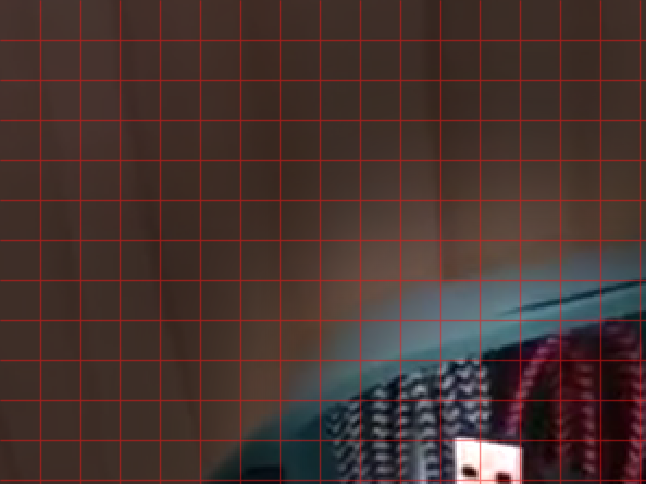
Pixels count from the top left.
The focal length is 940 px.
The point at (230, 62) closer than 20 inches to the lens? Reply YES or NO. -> YES
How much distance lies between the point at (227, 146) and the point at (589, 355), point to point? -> 3.0 inches or so.
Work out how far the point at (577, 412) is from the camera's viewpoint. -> That's 6.6 inches.
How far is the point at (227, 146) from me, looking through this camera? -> Roughly 7.2 inches from the viewpoint.
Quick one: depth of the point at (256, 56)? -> The camera is 7.1 inches from the point at (256, 56).
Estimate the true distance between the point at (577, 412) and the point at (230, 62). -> Approximately 3.6 inches.
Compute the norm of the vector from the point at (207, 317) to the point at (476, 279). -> Best guess: 2.1 inches.
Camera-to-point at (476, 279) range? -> I'd estimate 7.1 inches.
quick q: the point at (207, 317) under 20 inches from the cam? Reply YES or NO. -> YES
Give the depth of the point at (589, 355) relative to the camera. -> I'd estimate 6.6 inches.
